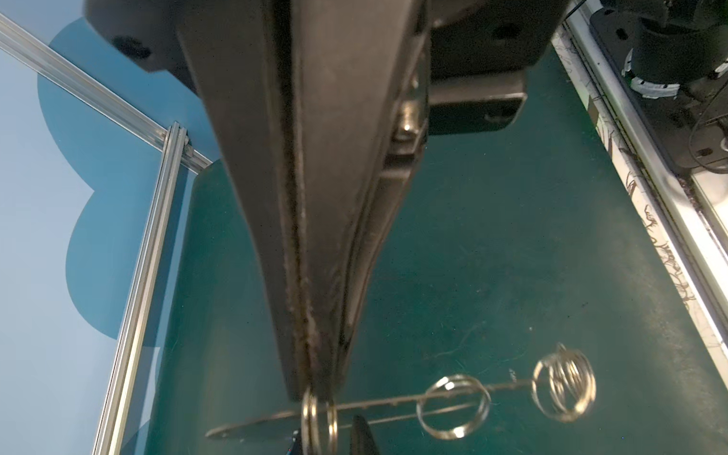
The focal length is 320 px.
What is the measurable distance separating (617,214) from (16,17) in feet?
2.796

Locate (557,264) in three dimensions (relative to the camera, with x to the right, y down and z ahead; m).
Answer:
(0.178, 0.034, 0.319)

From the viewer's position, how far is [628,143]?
335 mm

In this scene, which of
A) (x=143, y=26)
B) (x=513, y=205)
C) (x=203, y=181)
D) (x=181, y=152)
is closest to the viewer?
(x=143, y=26)

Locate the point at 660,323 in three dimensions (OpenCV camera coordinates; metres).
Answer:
(0.228, 0.070, 0.271)

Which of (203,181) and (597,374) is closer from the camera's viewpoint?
(597,374)

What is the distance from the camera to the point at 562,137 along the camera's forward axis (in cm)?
36.6

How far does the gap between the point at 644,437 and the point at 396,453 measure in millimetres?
196

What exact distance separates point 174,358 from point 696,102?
2.413 ft

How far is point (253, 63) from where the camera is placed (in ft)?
0.200

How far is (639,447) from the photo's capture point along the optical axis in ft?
0.806

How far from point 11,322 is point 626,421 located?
27.85 inches

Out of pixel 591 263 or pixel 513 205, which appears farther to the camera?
pixel 513 205

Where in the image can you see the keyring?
[332,429]

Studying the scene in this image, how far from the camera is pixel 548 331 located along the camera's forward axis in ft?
0.986

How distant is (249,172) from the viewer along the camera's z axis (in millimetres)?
66

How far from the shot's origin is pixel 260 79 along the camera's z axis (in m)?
0.061

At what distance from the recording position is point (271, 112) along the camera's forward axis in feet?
0.205
